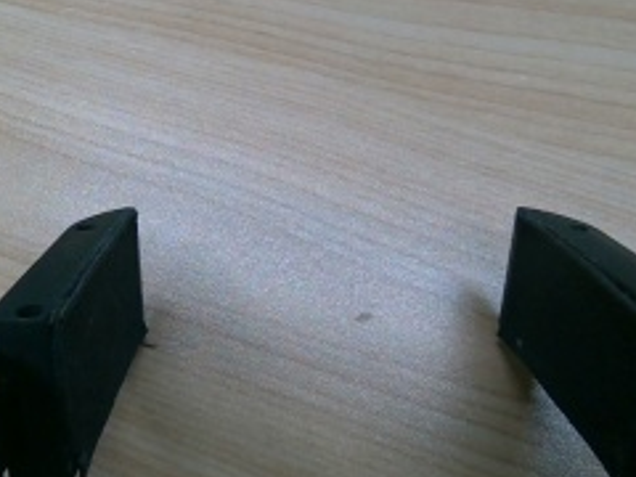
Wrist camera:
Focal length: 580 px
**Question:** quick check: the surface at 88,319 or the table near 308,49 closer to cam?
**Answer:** Looks like the surface at 88,319.

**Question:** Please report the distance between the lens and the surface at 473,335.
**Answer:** The depth is 10.9cm.

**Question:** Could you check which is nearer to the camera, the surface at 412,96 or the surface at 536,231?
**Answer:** The surface at 536,231 is the nearer one.

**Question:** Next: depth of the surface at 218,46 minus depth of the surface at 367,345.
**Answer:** About 3.1cm further away.

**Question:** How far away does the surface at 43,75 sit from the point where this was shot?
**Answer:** It's roughly 13.0cm from the lens.

